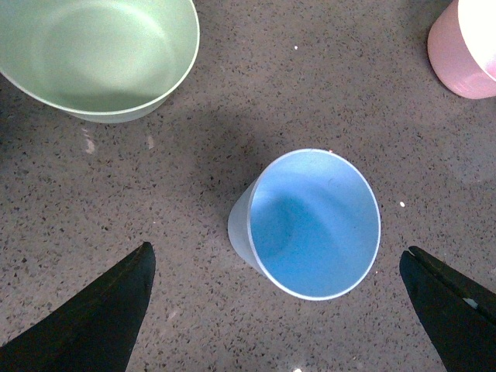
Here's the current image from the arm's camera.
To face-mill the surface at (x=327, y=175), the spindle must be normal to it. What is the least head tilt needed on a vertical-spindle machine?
84°.
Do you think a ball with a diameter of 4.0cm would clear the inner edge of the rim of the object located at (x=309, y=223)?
Yep.
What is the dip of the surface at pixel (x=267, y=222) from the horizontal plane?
7°.
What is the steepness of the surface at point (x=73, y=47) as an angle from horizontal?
11°.
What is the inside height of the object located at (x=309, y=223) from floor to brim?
8.2cm.
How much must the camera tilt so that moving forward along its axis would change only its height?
22°.
